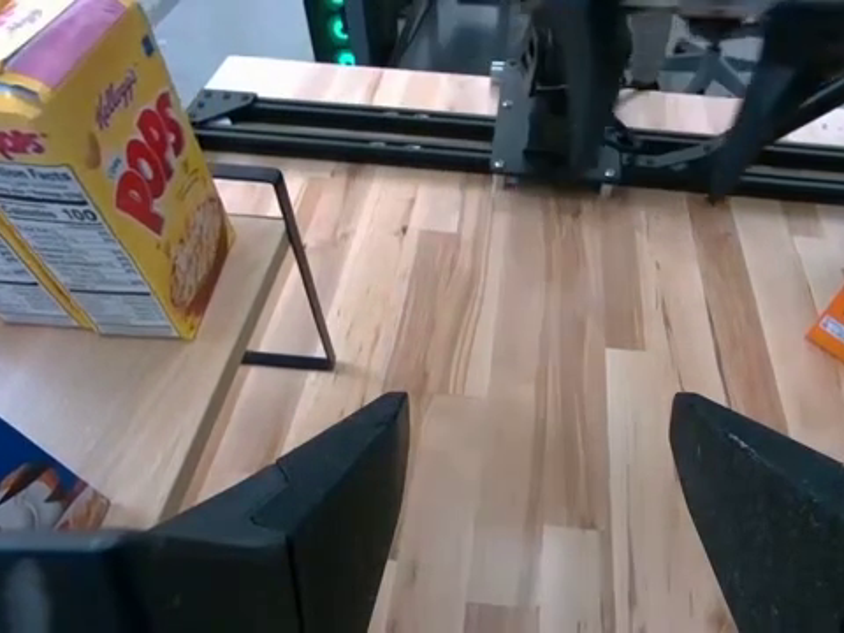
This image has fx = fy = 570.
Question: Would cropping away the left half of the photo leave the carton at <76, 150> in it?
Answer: no

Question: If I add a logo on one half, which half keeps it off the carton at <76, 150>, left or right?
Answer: right

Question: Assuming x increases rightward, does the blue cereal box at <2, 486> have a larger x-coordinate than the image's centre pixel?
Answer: no

